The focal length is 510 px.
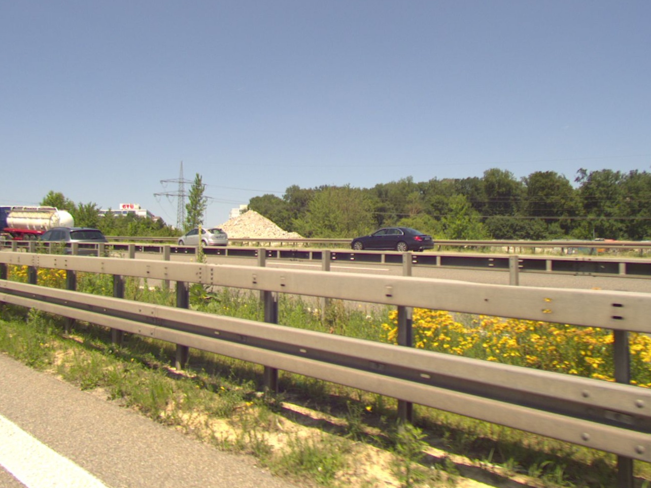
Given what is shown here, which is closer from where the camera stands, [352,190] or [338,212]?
[338,212]

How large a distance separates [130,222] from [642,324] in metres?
67.9

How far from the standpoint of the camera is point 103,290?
390 inches

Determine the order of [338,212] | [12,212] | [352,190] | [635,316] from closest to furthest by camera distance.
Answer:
[635,316] < [12,212] < [338,212] < [352,190]

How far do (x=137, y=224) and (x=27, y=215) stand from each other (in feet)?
82.3

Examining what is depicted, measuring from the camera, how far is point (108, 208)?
70865mm

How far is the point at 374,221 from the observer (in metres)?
72.9

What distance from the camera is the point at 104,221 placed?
225 feet

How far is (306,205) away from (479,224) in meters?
25.9

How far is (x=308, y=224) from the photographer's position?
227 feet

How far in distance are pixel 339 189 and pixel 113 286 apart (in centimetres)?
6190

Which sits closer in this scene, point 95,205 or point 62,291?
point 62,291

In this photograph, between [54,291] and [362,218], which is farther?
[362,218]

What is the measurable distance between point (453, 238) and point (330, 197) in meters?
44.0

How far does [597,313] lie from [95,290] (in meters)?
9.33

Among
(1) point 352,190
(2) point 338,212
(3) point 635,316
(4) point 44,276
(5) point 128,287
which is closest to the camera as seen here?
(3) point 635,316

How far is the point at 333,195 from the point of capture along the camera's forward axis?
2702 inches

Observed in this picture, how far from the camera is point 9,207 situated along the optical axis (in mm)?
42716

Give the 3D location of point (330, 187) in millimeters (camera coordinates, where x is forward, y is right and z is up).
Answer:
(70734, 645, 7687)

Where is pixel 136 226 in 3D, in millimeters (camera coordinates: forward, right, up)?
(65148, -24626, 2288)

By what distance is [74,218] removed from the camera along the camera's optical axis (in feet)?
120

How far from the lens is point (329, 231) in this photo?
65.1 meters

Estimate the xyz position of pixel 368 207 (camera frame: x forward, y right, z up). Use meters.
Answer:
(72.82, 6.11, 5.11)
